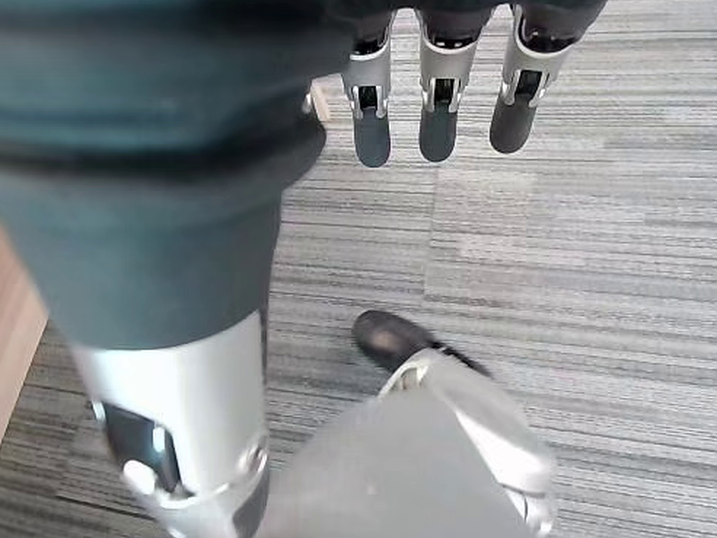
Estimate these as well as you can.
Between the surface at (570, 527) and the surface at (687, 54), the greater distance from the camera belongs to the surface at (687, 54).
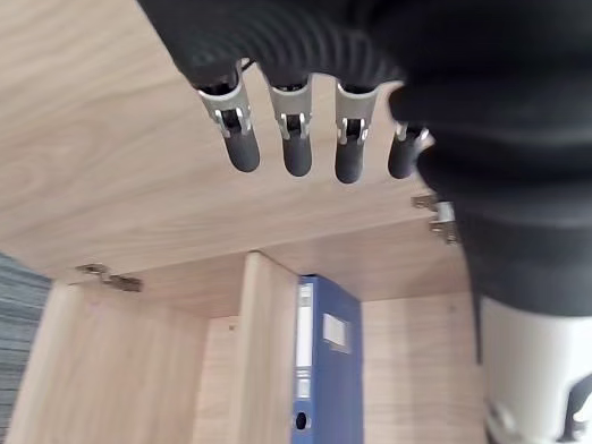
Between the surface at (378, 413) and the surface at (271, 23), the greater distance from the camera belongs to the surface at (378, 413).
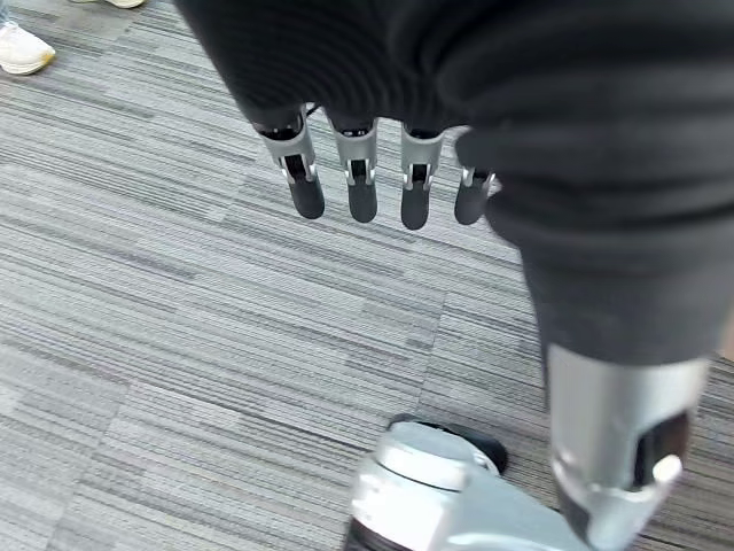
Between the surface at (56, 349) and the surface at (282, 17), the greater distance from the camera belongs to the surface at (56, 349).
